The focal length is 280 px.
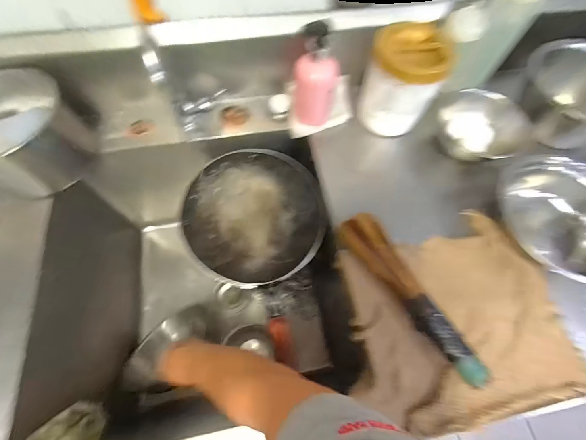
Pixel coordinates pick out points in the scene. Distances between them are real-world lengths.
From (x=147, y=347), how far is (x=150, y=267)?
0.231m

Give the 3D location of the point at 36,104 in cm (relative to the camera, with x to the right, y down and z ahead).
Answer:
(-46.3, -20.8, 49.9)

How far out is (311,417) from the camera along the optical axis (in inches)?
9.19

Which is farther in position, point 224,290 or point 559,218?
point 224,290

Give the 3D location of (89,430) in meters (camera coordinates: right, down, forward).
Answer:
(-0.253, 0.262, 0.343)

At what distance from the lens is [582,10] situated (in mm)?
675

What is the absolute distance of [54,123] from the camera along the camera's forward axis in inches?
17.97

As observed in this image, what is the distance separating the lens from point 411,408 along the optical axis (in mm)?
390

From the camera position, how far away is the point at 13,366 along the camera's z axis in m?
0.401

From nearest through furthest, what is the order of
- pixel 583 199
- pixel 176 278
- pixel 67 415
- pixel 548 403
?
pixel 67 415 < pixel 548 403 < pixel 583 199 < pixel 176 278

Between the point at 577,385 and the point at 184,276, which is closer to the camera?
the point at 577,385

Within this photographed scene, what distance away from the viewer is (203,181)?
57.5 cm

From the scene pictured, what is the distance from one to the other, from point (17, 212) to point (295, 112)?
0.562 m

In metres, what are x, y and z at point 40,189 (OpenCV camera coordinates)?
(-0.462, -0.055, 0.505)

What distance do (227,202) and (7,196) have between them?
387 millimetres

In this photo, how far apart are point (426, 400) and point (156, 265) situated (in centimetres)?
75.1

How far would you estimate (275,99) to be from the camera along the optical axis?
0.615 metres

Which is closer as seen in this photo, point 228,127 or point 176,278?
point 228,127

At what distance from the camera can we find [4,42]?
0.444 m

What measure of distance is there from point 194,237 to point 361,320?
0.352 metres

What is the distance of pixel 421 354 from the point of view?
40.9cm

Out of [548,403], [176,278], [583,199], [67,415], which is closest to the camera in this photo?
[67,415]

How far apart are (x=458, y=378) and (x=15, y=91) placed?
93.0cm
